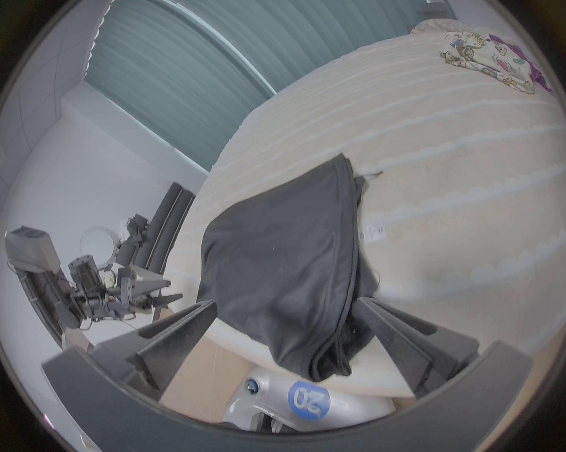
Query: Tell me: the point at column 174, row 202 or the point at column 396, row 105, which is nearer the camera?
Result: The point at column 396, row 105.
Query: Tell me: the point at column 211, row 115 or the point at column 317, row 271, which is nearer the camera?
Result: The point at column 317, row 271.
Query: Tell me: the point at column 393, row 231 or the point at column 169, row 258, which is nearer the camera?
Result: The point at column 393, row 231.
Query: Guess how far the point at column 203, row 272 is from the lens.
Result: 0.274 meters.
